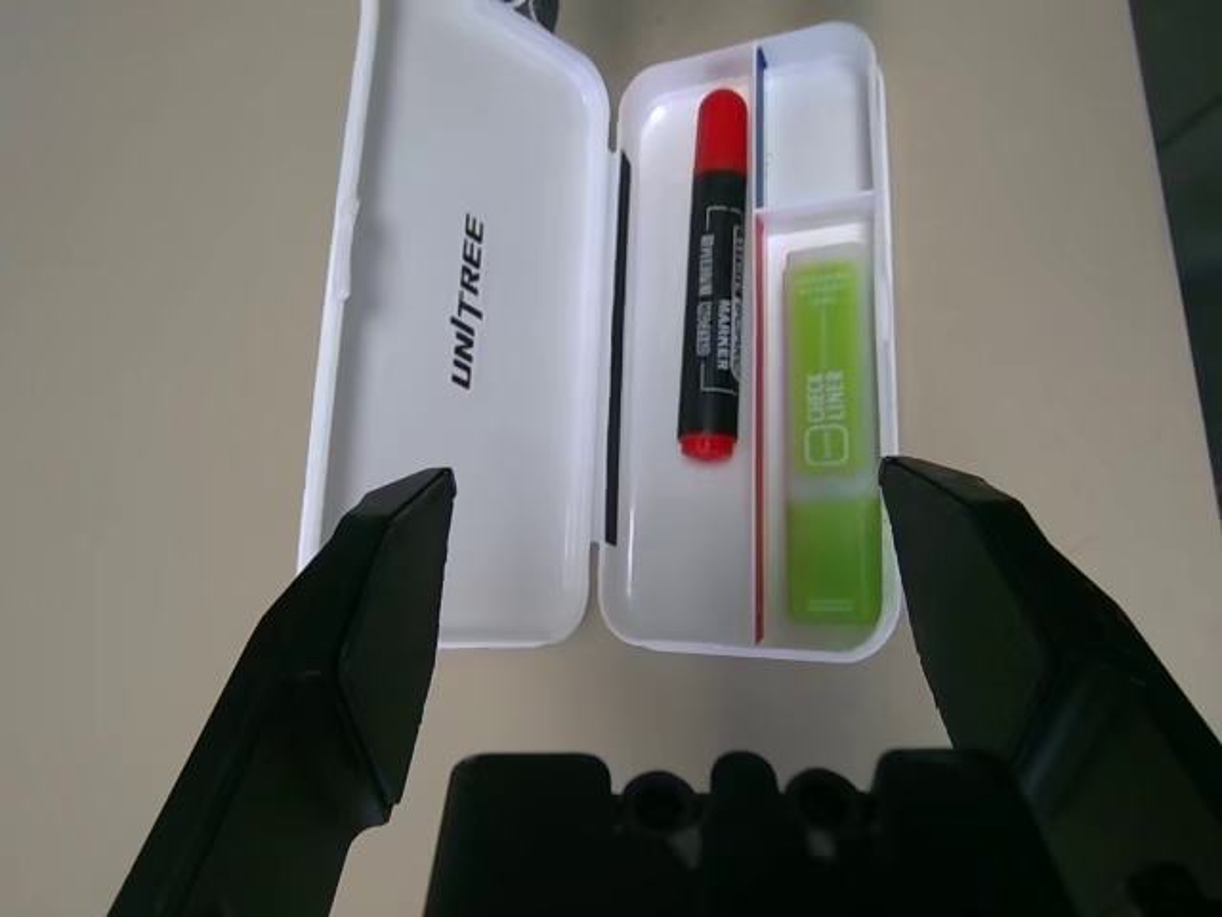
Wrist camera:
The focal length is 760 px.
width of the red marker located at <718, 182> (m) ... 0.017
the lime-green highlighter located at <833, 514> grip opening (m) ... 0.024
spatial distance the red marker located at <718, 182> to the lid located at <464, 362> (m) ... 0.100
